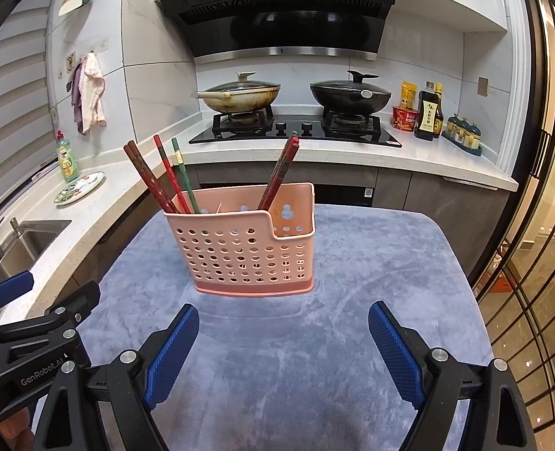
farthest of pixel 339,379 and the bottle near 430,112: the bottle near 430,112
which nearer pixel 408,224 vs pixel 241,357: pixel 241,357
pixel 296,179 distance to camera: 75.3 centimeters
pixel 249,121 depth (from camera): 91.7 centimeters
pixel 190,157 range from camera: 73.1 centimeters
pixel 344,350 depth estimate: 25.8 centimeters
